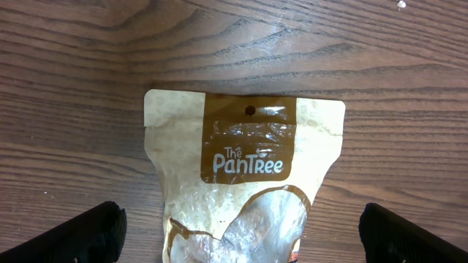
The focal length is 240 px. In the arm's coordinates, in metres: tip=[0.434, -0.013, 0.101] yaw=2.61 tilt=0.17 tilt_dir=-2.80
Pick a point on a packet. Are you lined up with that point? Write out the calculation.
Packet: pixel (243, 150)
Where the gripper would land: (221, 142)
Gap right in the picture ≈ 0.015 m
Gap up in the picture ≈ -0.006 m
Picture right, in the arm's axes = (cos(yaw), sin(yaw)) = (cos(2.61), sin(2.61)) = (-0.862, 0.507)
Picture up, in the arm's axes = (-sin(yaw), cos(yaw)) = (-0.507, -0.862)
Move = gap right * picture right + gap up * picture up = 0.015 * (-0.862, 0.507) + (-0.006) * (-0.507, -0.862) = (-0.010, 0.013) m
Target = tip + move = (0.434, -0.013) + (-0.010, 0.013) = (0.424, 0.000) m
Length of the move = sqrt((-0.010)^2 + 0.013^2) = 0.016 m
Lined up (within 0.02 m)? 0.016 < 0.02, so yes
